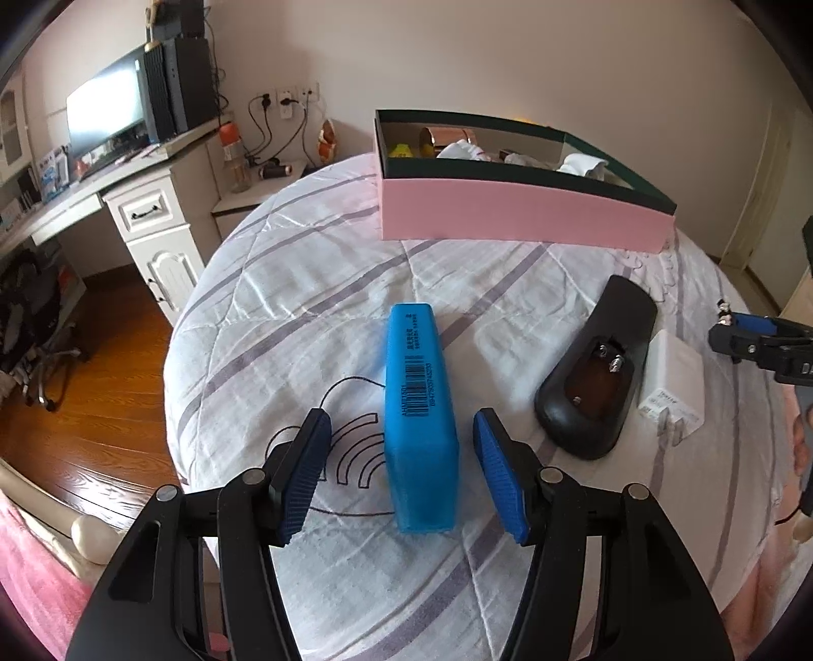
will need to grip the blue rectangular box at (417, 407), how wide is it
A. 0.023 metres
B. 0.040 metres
A. 0.023 metres
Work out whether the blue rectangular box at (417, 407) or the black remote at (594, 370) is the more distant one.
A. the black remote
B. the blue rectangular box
A. the black remote
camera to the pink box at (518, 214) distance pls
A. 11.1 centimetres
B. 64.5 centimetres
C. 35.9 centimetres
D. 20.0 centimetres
D. 20.0 centimetres
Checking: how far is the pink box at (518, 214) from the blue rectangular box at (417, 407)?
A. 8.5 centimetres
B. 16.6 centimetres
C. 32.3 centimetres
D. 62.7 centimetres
B. 16.6 centimetres
